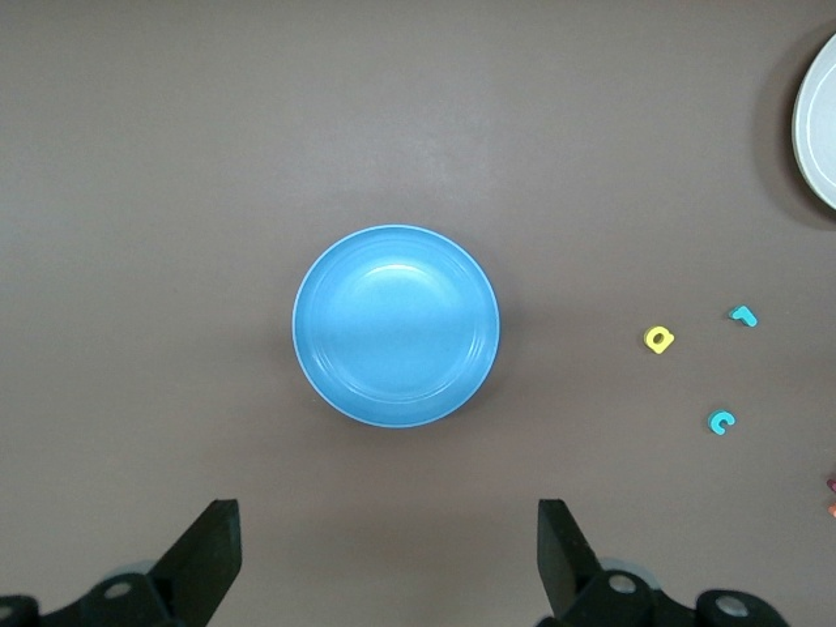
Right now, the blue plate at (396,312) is thirteen inches from the gripper tips.
